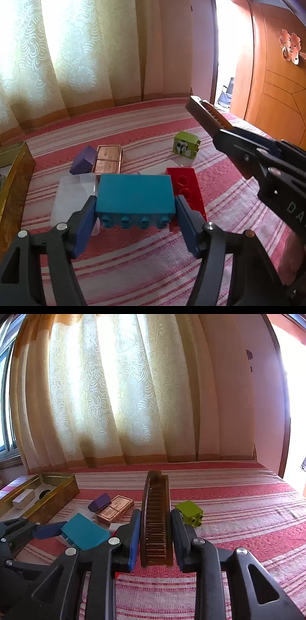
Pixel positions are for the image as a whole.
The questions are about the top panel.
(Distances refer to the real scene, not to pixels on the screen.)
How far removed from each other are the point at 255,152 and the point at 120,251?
145 mm

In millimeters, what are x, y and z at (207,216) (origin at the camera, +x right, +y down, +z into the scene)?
(68, 75, 153)

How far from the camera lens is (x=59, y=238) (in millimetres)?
54

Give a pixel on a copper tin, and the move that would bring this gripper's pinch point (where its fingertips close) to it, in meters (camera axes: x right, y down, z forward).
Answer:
(108,159), offset (-0.051, -0.033, 0.078)

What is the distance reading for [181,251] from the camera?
0.118m

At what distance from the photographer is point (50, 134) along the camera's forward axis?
0.305 m

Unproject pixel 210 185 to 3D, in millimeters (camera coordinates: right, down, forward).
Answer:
(85, 45, 195)

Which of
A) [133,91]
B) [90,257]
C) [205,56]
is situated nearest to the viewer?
[90,257]

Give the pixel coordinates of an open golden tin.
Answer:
(11, 188)

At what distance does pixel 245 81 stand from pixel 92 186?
1.651 m

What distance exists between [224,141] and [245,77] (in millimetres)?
1570

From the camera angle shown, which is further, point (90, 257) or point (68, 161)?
point (68, 161)

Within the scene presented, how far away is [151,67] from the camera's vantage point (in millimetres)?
424

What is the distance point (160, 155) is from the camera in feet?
0.806

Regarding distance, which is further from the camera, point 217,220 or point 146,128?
point 146,128

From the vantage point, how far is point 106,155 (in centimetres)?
21.3

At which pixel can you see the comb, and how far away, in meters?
(208, 113), 0.128 meters

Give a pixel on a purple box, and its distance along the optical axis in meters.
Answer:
(84, 159), 0.175 meters

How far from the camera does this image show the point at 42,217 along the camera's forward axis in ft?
0.423

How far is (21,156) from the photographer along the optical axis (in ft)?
0.514

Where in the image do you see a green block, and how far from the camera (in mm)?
(185,144), 233 mm

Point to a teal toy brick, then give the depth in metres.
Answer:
(134, 190), 0.110 metres

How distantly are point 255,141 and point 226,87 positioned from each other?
14.927ft
